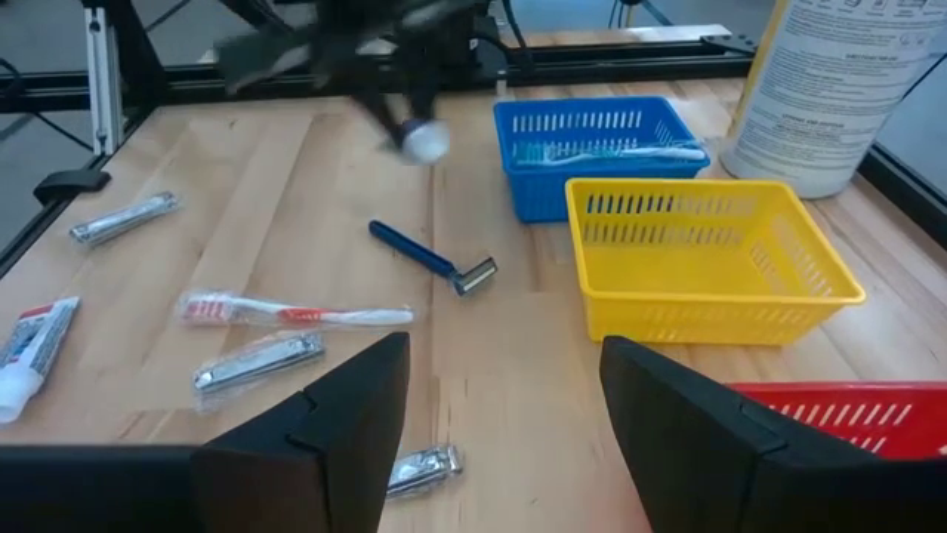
For the fingers to line up with the red basket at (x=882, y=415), the hand should shift 7.3 inches to the right.
For the fingers to line up with the toothbrush at (x=209, y=308), the hand should shift 7.5 inches to the left.
In the tool frame, the up-or-down offset from the tool line to the red basket is 3.5 inches down.
Projected onto the approach axis, the distance from the fingertips to the toothbrush at (x=209, y=308) comes to 8.0 inches.
